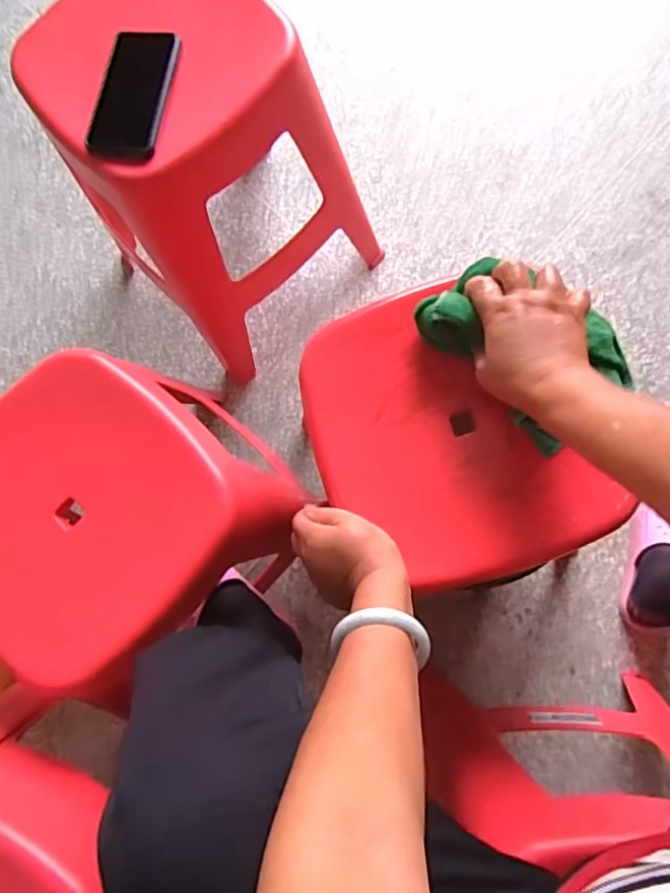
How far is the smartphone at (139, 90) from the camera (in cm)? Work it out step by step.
Edge pixels: (150, 32), (115, 163)
Real span parallel to the image plane ≈ 14.7 cm
Span in the image = √((150 − 115)² + (163 − 32)²) = 136 px
Focal length ≈ 580 px
Depth = focal length × real span ÷ span in the image = 580 × 14.7 ÷ 136 = 62.7 cm
